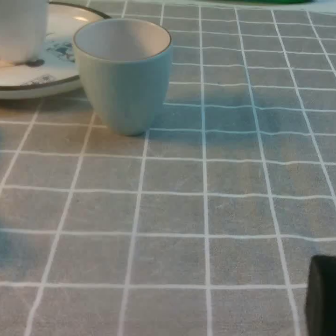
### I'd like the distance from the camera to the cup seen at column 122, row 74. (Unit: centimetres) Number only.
30.3

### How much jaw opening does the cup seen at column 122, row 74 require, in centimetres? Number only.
6.7

